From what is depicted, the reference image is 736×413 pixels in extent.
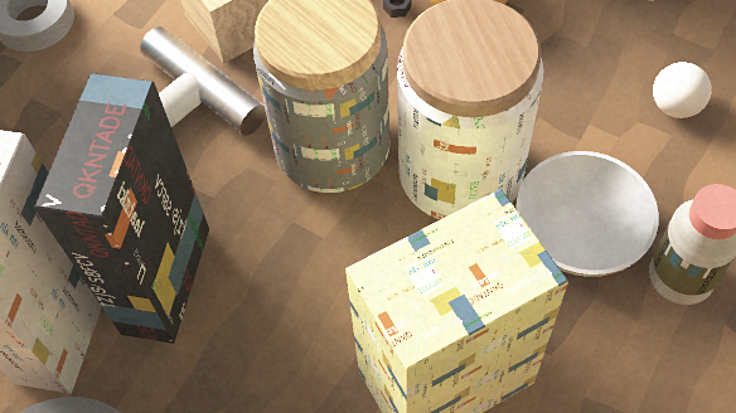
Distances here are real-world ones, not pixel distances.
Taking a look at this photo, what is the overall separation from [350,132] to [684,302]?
242 millimetres

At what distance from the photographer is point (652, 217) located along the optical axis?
2.068 feet

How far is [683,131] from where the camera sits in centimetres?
69.3

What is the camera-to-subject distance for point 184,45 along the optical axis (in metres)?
0.72

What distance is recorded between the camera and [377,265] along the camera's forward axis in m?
0.48

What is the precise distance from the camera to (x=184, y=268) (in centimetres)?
62.4

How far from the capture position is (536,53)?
0.56m

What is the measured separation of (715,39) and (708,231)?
0.774ft

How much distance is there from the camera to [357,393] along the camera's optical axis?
0.61 meters

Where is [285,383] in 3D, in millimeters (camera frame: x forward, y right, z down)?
(612, -52, 111)

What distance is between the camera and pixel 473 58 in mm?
556

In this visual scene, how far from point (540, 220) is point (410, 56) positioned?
0.543 feet

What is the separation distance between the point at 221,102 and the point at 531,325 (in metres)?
0.30

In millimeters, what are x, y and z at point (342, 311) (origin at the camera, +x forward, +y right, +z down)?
(635, -17, 69)

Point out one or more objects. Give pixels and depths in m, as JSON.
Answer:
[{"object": "bowl", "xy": [589, 212], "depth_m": 0.659}, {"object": "box", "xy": [454, 319], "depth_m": 0.465}]
